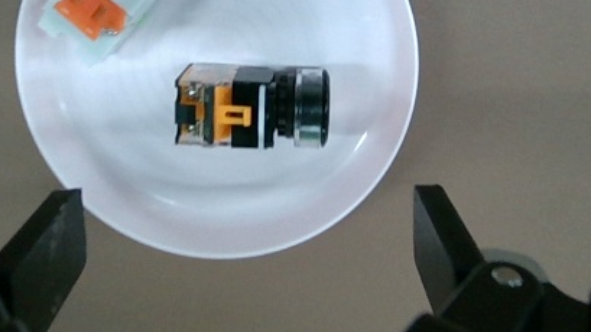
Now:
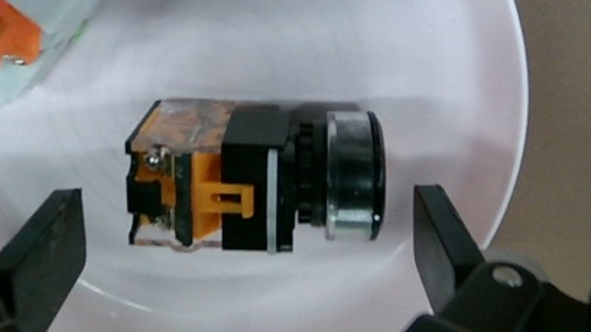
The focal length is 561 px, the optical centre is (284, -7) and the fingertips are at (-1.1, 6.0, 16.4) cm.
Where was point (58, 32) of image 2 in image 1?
[134, 15]
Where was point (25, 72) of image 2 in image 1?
[112, 41]
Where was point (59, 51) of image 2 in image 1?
[130, 31]
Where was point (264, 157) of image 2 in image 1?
[257, 89]
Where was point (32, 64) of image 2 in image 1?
[117, 35]
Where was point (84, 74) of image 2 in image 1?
[142, 47]
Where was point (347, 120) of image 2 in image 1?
[309, 73]
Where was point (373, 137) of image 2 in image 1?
[323, 82]
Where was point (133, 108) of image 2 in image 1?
[174, 69]
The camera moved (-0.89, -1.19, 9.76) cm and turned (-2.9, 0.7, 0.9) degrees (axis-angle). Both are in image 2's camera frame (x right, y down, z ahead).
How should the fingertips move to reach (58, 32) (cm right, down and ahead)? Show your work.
Match in image 1: (134, 15)
Lens distortion: small
With the camera's turn undone = (134, 15) rotated by (2.9, -0.7, -0.9) degrees = (127, -11)
Disparity in x = 127 - 58 = 69 px
Pixels from centre = 127 - 284 = -157 px
Depth = (focal length · move right - pixels from centre · move ahead) / disparity = (561 · (-0.89) - (-157) · 9.76) / 69 = (-499.29 - (-1532.32)) / 69 = 1033.03 / 69 = 15.0 cm
Right of the camera = (x - centre x) · depth / focal length = (58 - 284) · 15.0 / 561 = -6.0 cm
Down from the camera = (y - centre y) · depth / focal length = (32 - (-7)) · 15.0 / 561 = 1.0 cm
From the fingertips = (right, down, depth) - fingertips = (-6.0, 1.0, 15.0) - (-1.1, 6.0, 16.4) = (-4.9, -5.0, -1.4) cm
Between the fingers? no
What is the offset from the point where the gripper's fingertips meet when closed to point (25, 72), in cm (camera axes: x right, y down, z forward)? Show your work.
Match in image 1: (112, 41)
Lens distortion: small
With the camera's turn undone = (112, 41) rotated by (2.9, -0.7, -0.9) degrees = (106, 15)
Disparity in x = 106 - 25 = 81 px
Pixels from centre = 106 - 284 = -178 px
Depth = (focal length · move right - pixels from centre · move ahead) / disparity = (561 · (-0.89) - (-178) · 9.76) / 81 = (-499.29 - (-1737.28)) / 81 = 1237.99 / 81 = 15.3 cm
Right of the camera = (x - centre x) · depth / focal length = (25 - 284) · 15.3 / 561 = -7.1 cm
Down from the camera = (y - centre y) · depth / focal length = (72 - (-7)) · 15.3 / 561 = 2.2 cm
From the fingertips = (right, down, depth) - fingertips = (-7.1, 2.2, 15.3) - (-1.1, 6.0, 16.4) = (-6.0, -3.8, -1.1) cm
Between the fingers? no
